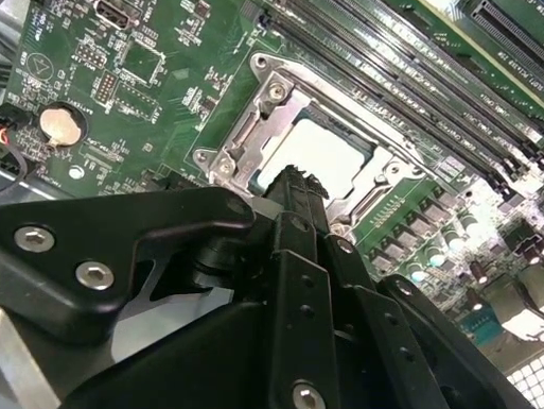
the spot at pixel 460,89 z-depth (m) ... 0.186
d(the spot at pixel 63,90, the spot at pixel 418,44) (m) ... 0.163
the spot at pixel 183,256 depth estimate (m) ... 0.105
estimated depth of the spot at pixel 483,107 (m) ... 0.190
